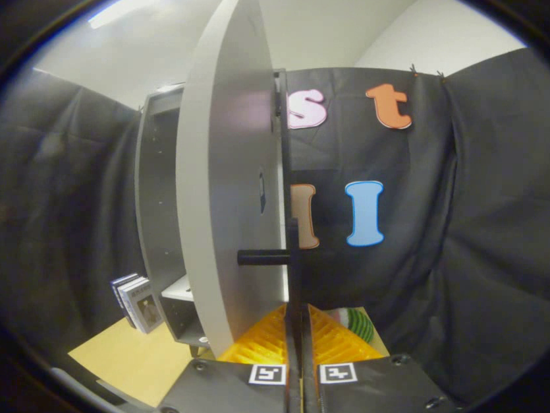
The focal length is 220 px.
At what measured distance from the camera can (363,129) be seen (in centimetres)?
78.7

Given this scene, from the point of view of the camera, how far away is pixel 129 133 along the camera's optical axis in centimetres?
101.1

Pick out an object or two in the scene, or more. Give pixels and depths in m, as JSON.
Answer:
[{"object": "grey shoe cabinet", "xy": [159, 211], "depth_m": 0.552}]

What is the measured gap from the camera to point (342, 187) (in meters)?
0.844

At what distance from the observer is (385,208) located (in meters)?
0.801

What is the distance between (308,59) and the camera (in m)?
1.392

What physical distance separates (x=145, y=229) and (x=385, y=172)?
860 mm

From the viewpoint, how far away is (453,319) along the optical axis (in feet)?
1.909

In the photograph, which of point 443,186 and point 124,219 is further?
point 124,219

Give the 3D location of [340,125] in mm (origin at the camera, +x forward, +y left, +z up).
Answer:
(814, -262, 390)

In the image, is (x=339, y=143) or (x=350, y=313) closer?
(x=350, y=313)

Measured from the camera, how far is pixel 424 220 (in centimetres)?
73.1

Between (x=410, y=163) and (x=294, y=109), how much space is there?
0.557 m

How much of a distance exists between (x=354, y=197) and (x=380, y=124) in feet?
1.238

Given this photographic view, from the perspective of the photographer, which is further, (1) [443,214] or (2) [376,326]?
(2) [376,326]

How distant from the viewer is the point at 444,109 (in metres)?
0.628

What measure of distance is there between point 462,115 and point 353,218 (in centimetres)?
73.9

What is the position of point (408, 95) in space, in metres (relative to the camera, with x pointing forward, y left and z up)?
(0.692, -0.562, 0.578)
